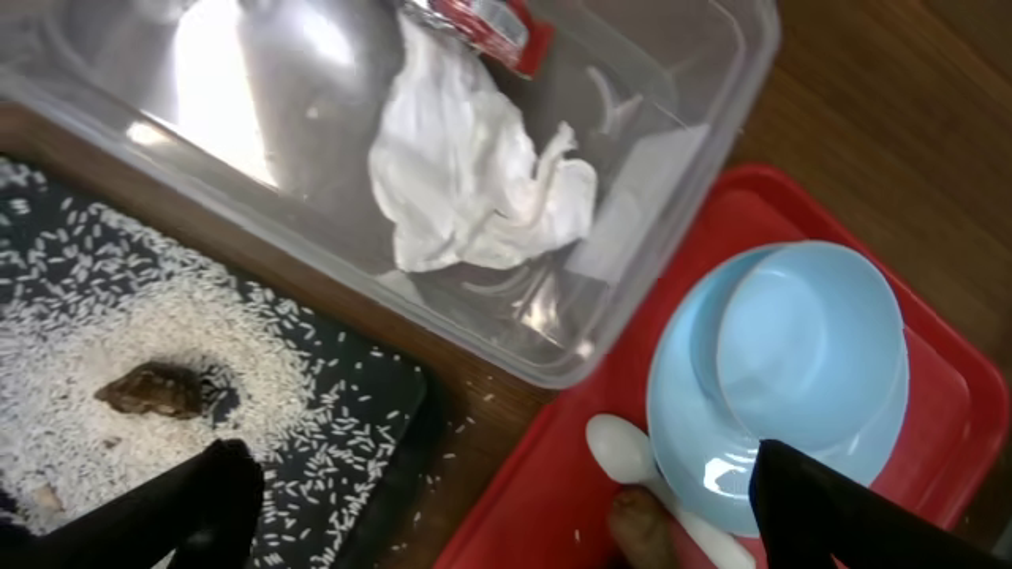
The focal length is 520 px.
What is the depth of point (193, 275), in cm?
26.5
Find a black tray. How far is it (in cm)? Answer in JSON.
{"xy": [364, 413], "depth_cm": 28.8}
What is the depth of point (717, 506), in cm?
32.1
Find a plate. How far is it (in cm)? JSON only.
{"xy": [683, 414], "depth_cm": 32.2}
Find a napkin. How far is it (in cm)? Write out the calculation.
Pixel: (473, 174)
Opposite edges: (377, 136), (596, 185)
Size in pixels = sqrt((596 - 377)**2 + (185 - 136)**2) = 224 px
True size ~ 11.8 cm
Depth = focal length * true size / size in pixels = 520 * 11.8 / 224 = 27.4 cm
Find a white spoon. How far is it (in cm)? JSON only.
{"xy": [623, 451], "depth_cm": 31.2}
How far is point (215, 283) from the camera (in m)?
0.27
